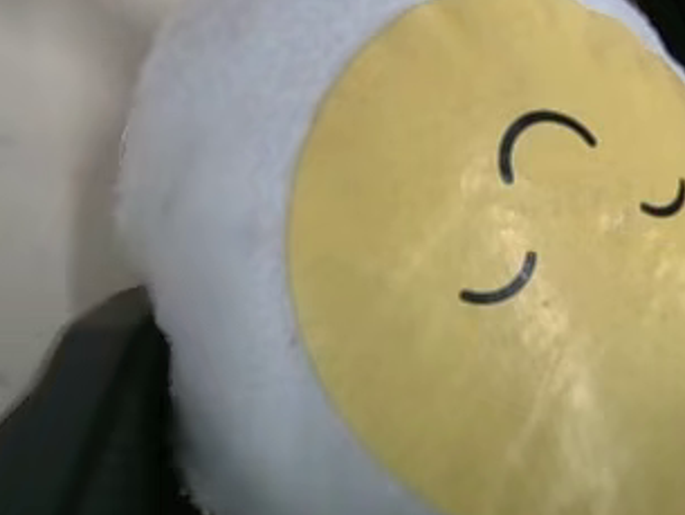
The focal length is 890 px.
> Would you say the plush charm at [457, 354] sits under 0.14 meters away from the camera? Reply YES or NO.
YES
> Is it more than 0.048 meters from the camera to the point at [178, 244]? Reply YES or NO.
YES
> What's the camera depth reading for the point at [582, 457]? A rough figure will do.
It's roughly 0.07 meters from the lens.
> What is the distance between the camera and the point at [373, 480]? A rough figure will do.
Its depth is about 0.07 meters.
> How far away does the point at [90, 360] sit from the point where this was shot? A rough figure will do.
Roughly 0.07 meters.
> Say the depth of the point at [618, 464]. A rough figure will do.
Roughly 0.07 meters from the viewpoint.
